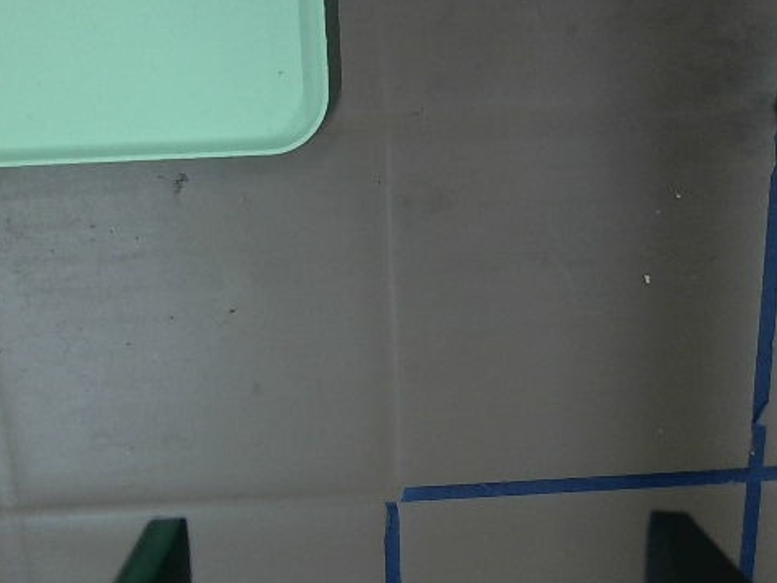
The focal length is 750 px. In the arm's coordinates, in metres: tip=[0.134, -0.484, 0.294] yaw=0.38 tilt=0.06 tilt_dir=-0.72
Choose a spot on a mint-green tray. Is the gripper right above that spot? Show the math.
Mint-green tray: at (33, 18)
Spot straight below the gripper: (368, 285)
Gap right in the picture ≈ -0.180 m
Gap up in the picture ≈ 0.155 m
Picture right, in the arm's axes = (cos(yaw), sin(yaw)) = (cos(0.38), sin(0.38)) = (0.929, 0.371)
Picture up, in the arm's axes = (-sin(yaw), cos(yaw)) = (-0.371, 0.929)
Move = gap right × picture right + gap up × picture up = -0.180 × (0.929, 0.371) + 0.155 × (-0.371, 0.929) = (-0.225, 0.077) m
Goal = tip + move = (0.134, -0.484) + (-0.225, 0.077) = (-0.091, -0.407) m
Distance to move = √((-0.225)² + 0.077²) = 0.238 m
Lined up (within 0.02 m)? 0.238 ≥ 0.02, so no
